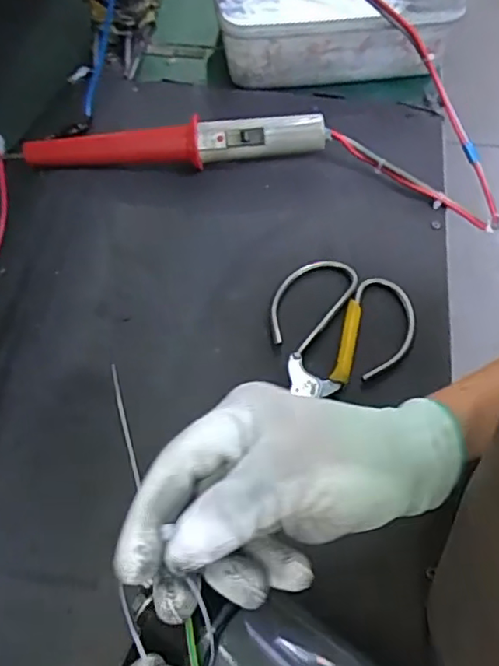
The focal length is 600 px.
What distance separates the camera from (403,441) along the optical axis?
27.3 cm

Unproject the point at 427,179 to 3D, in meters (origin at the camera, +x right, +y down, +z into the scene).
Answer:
(0.177, -0.152, 0.601)

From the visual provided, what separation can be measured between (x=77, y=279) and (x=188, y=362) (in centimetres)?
11.5

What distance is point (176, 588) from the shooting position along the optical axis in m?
0.241

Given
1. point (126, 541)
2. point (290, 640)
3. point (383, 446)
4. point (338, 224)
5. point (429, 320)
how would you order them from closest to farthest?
1. point (126, 541)
2. point (383, 446)
3. point (290, 640)
4. point (429, 320)
5. point (338, 224)

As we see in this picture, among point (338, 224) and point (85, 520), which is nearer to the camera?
point (85, 520)

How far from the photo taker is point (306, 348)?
0.424 m

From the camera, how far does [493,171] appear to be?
1.488m

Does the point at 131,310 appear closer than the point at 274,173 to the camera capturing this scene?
Yes

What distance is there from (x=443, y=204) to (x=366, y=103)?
0.140m

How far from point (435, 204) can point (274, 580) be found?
1.146 ft

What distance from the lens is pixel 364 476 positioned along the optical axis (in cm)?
25.8

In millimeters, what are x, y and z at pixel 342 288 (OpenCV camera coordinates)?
(70, -34, 455)

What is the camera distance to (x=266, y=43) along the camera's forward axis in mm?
530

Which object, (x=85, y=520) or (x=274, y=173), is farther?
(x=274, y=173)

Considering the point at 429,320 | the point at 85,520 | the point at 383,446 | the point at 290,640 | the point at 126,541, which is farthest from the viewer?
the point at 429,320

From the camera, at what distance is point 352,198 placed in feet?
1.648

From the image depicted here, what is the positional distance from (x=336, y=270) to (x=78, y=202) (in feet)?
0.730

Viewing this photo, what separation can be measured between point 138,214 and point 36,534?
26.6cm

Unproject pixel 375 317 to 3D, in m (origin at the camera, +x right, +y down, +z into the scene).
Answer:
(0.092, -0.011, 0.440)

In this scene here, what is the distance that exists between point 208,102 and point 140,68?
78 mm

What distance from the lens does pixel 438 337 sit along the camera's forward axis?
0.431 metres

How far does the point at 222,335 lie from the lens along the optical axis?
17.40 inches
